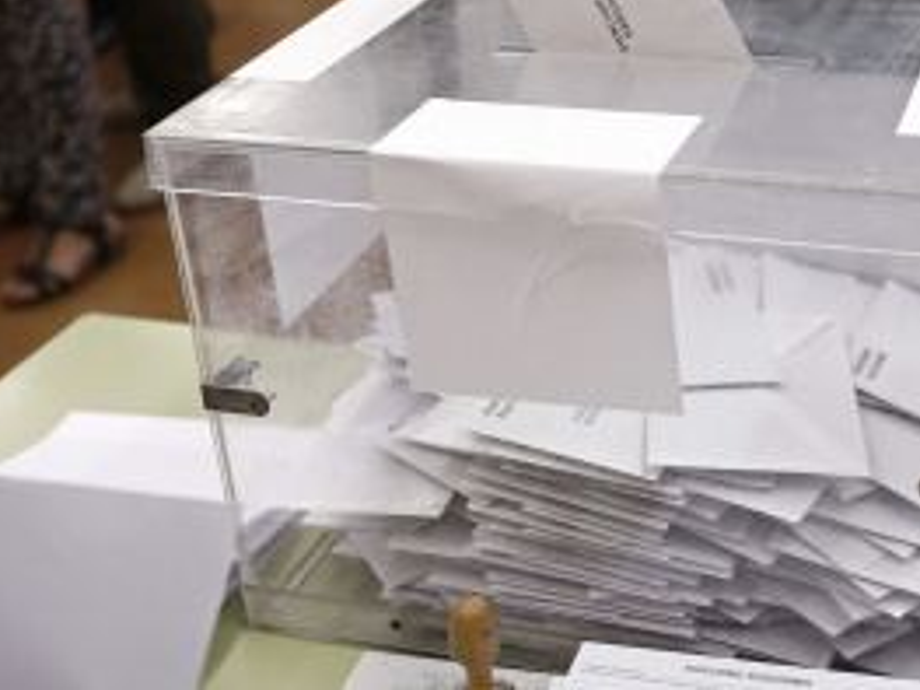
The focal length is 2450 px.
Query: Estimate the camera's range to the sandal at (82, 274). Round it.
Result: 3.5 m
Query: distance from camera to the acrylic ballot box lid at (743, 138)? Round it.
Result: 1.4 m
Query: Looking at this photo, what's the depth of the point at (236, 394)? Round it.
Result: 1.5 m
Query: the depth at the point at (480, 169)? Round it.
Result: 1.4 m
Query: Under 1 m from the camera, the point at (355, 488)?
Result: No
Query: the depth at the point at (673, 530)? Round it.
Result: 1.5 m
